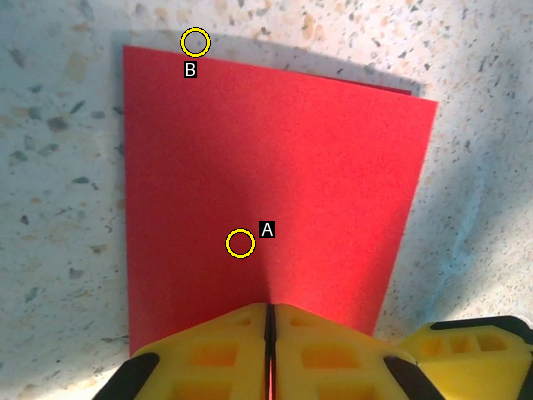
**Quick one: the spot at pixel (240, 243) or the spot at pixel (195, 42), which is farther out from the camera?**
spot at pixel (240, 243)

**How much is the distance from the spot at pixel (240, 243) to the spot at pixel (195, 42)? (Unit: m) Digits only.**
0.051

